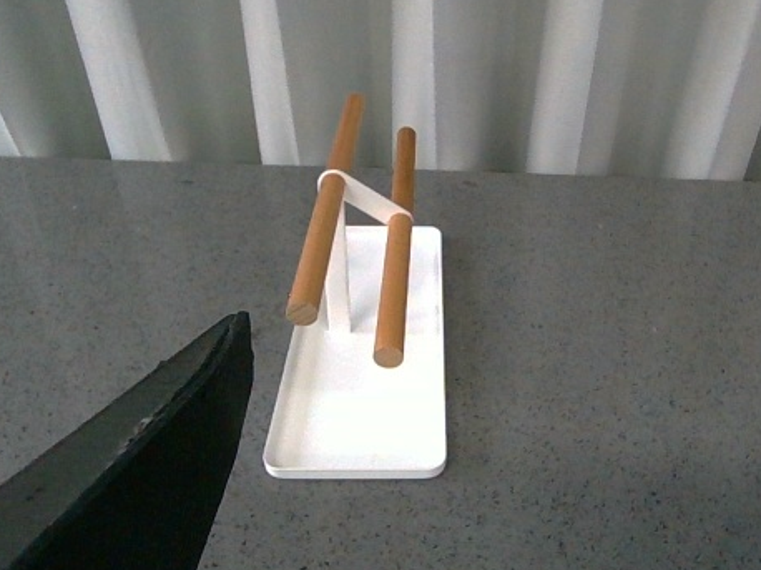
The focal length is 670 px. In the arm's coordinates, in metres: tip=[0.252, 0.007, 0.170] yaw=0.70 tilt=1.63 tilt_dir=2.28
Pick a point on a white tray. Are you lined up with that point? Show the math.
White tray: pixel (359, 409)
Where the gripper would land if it went straight down: below the picture
Gap right in the picture ≈ -0.064 m
Gap up in the picture ≈ 0.241 m
Picture right, in the arm's axes = (cos(yaw), sin(yaw)) = (cos(0.70), sin(0.70)) = (0.765, 0.644)
Picture up, in the arm's axes = (-sin(yaw), cos(yaw)) = (-0.644, 0.765)
Move = gap right × picture right + gap up × picture up = -0.064 × (0.765, 0.644) + 0.241 × (-0.644, 0.765) = (-0.204, 0.143) m
New position = tip + move = (0.252, 0.007) + (-0.204, 0.143) = (0.048, 0.150) m
Length of the move = √((-0.204)² + 0.143²) = 0.249 m
Lined up (within 0.02 m)? 0.249 ≥ 0.02, so no
